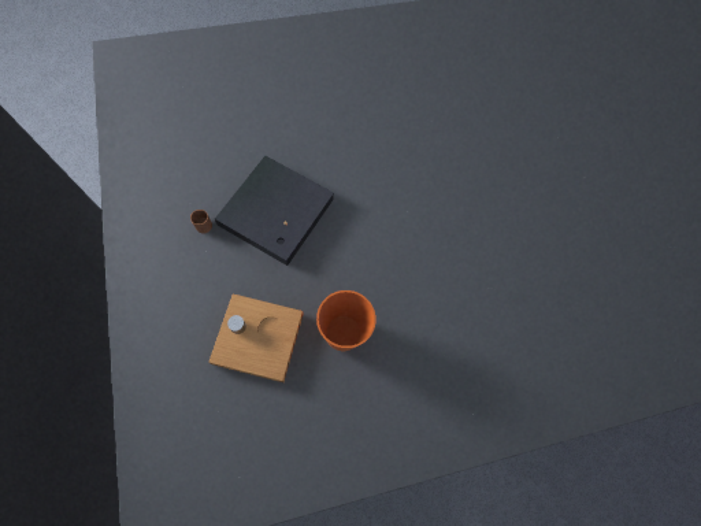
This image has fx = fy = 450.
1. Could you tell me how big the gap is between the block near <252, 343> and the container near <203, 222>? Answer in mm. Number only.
136
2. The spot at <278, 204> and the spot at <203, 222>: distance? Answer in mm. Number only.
141
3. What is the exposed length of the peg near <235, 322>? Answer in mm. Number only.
25
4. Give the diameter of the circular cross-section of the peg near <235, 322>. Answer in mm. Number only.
25
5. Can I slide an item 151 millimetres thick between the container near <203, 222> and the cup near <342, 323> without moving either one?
Yes
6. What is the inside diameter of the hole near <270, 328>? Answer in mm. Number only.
39
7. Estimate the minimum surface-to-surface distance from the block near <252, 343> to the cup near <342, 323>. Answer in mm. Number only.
40
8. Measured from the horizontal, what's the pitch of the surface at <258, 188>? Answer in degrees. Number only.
0
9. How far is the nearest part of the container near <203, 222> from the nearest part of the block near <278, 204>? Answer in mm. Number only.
9
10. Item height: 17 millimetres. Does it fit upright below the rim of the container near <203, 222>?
Yes
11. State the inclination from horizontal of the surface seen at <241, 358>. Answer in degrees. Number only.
0
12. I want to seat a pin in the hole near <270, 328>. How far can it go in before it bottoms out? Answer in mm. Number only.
4
